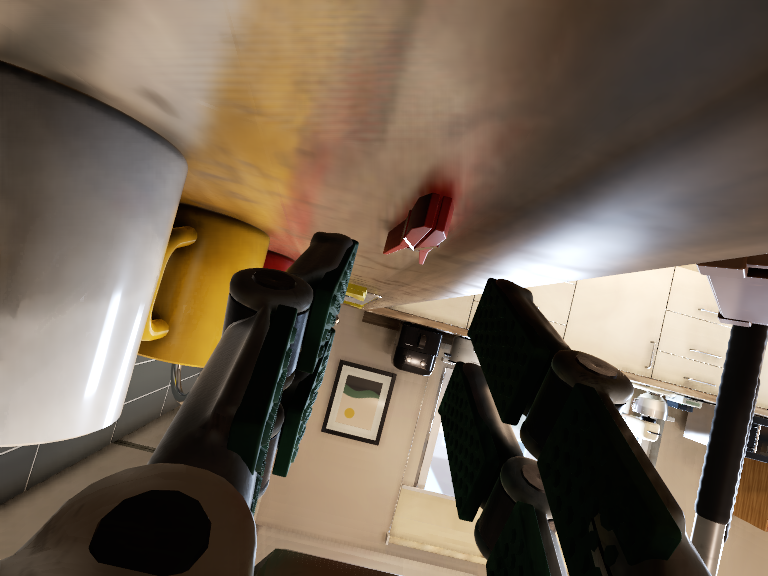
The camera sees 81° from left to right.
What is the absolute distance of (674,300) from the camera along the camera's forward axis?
9.245 feet

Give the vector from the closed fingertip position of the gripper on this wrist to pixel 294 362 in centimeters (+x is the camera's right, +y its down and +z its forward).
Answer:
(-2.3, -0.5, -3.7)

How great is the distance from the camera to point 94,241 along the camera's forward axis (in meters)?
0.121

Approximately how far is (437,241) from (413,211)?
0.012m

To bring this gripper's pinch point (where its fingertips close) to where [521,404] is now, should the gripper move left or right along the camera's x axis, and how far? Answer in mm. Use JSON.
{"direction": "right", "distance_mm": 25}

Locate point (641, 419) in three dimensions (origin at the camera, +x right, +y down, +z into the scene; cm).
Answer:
(171.5, 87.6, 299.1)

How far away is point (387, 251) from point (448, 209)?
0.208ft

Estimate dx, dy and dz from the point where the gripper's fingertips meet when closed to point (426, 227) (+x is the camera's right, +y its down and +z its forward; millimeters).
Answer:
(7, -37, -2)

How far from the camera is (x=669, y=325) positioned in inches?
110.50

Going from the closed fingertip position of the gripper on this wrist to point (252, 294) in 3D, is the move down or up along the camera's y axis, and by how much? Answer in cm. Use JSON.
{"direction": "up", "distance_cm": 1.9}

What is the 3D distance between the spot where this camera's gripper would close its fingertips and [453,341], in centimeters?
292.5

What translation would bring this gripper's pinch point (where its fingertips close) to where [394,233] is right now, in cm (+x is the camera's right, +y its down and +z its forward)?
(-0.1, -4.2, 5.3)

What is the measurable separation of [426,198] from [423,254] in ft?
0.146

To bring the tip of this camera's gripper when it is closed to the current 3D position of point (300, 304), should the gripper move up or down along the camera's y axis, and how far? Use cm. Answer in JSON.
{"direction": "up", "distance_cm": 1.7}

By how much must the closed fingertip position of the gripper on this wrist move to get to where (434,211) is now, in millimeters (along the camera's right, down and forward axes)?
(9, -41, -2)

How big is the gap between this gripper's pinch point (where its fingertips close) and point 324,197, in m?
0.070

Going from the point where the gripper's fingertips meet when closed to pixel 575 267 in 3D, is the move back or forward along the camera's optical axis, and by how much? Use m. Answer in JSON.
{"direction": "forward", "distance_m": 0.043}

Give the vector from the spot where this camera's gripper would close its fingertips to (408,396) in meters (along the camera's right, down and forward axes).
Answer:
(0.172, 0.764, 3.117)

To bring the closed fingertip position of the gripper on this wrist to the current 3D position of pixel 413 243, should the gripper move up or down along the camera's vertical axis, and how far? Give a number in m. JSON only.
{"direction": "up", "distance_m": 0.035}

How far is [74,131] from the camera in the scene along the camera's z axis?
0.376 ft
